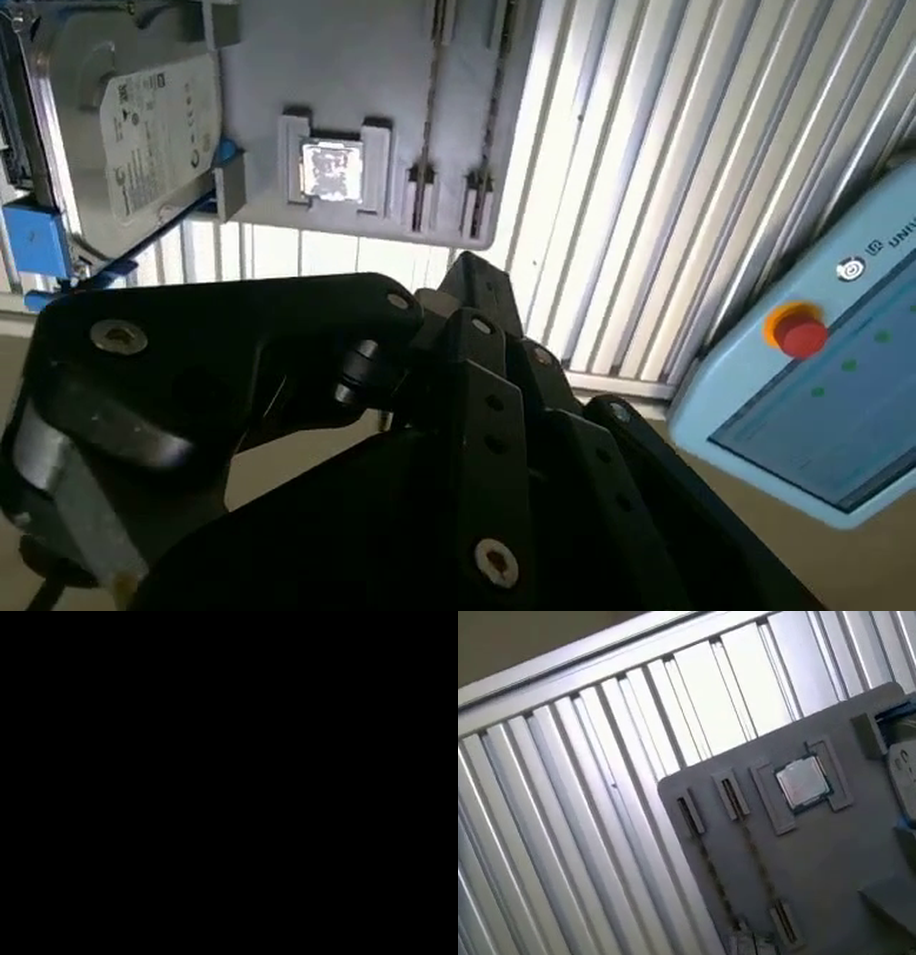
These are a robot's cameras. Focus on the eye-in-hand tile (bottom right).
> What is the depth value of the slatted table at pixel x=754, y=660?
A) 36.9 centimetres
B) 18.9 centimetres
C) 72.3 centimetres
A) 36.9 centimetres
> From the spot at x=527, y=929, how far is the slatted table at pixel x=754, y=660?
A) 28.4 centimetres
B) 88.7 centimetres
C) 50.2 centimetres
A) 28.4 centimetres
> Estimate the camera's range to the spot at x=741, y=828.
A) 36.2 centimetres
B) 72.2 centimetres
A) 36.2 centimetres
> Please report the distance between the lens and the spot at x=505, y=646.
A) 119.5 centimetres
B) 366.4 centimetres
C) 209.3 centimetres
A) 119.5 centimetres
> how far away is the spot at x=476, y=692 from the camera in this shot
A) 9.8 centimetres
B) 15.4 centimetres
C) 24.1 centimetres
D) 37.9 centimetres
D) 37.9 centimetres
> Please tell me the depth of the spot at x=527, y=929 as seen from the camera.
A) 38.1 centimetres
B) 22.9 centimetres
A) 38.1 centimetres
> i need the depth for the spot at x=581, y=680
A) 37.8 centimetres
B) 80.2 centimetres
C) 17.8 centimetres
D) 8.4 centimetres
A) 37.8 centimetres
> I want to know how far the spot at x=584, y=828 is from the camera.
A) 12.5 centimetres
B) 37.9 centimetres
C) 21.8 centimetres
B) 37.9 centimetres
